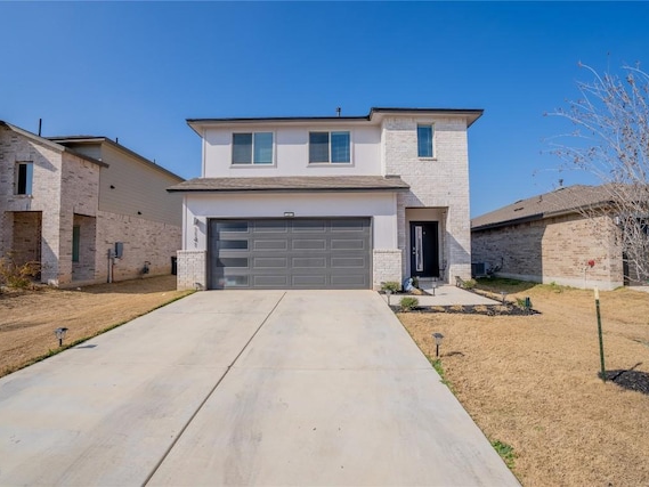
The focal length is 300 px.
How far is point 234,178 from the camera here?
1174 centimetres

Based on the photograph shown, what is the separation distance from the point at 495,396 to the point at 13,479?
4.69 m

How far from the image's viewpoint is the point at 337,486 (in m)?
2.28

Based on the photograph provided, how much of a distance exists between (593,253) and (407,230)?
6.36 metres

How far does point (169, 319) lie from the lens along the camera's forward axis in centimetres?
682

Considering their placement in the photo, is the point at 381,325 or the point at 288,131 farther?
the point at 288,131

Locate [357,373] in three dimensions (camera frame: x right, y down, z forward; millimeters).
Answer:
(467, 1831, 4198)

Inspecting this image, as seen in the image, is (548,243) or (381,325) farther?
(548,243)

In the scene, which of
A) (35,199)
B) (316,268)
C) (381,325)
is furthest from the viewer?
(35,199)

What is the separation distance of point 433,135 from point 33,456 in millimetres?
12870

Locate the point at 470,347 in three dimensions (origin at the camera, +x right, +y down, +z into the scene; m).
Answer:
(2.50, 1.77, 5.08)

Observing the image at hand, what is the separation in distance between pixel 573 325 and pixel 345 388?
229 inches

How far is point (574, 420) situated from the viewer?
3.06m

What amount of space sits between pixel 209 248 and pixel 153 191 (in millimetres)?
10411

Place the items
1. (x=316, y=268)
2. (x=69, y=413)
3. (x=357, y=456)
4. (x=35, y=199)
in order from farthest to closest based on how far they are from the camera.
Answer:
(x=35, y=199) → (x=316, y=268) → (x=69, y=413) → (x=357, y=456)

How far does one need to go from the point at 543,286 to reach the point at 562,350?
26.9ft

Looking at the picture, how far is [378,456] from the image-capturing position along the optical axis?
2.60 m

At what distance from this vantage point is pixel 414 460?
2.56m

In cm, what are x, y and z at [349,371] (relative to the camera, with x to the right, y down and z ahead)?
(36, 183, 427)

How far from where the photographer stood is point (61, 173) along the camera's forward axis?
12.2 m

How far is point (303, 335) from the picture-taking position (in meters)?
5.72

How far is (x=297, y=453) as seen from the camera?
2644mm

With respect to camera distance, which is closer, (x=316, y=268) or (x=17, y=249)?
(x=316, y=268)
